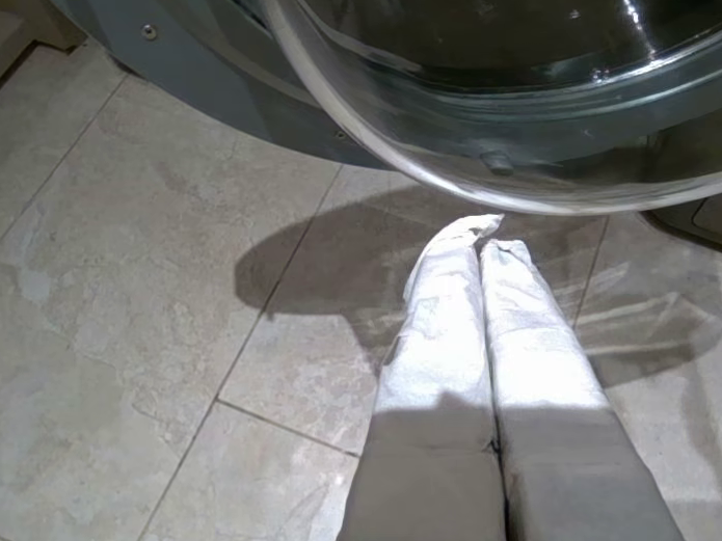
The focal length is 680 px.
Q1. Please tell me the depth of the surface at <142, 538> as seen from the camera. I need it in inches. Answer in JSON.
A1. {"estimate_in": 26.4}

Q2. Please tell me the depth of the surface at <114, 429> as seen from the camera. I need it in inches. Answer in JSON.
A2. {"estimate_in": 28.4}

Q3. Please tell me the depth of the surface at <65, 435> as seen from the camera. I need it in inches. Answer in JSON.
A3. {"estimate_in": 28.4}

